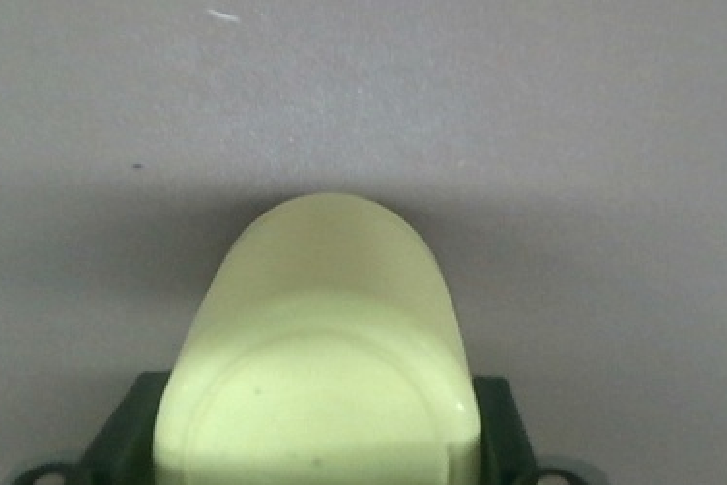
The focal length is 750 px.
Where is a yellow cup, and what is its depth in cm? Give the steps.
Location: (319, 424)
Edges: (163, 398), (474, 398)
Size in the image = 474 − 163 = 311 px
Real size ≈ 5.1 cm
Depth = focal length × real size ÷ size in the image = 750 × 5.1 ÷ 311 = 12.3 cm
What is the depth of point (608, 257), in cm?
21.6
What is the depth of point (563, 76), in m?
0.217
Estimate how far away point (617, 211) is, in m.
0.217
